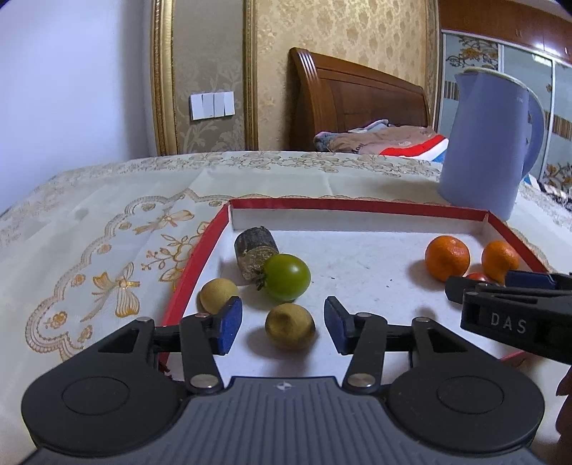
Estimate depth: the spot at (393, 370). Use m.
0.134
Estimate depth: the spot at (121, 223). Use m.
0.295
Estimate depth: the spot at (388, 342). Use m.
0.091
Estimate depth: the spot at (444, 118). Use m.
2.864
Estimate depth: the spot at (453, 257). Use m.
0.193
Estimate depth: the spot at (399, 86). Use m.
1.669
